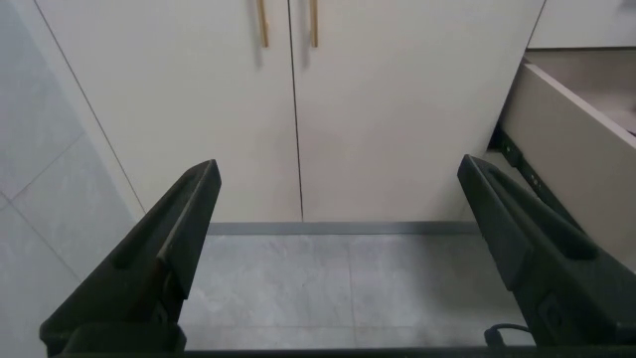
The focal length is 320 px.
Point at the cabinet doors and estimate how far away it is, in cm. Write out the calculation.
Position in the image: (397, 99)
Endpoints: (295, 110), (498, 110)
Apparent size = 498 - 295 = 203 px
Physical size: about 40.9 cm
Depth = focal length * physical size / apparent size = 320 * 40.9 / 203 = 64.5 cm
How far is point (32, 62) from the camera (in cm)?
53.1
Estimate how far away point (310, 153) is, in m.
0.713
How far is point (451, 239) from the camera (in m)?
0.946
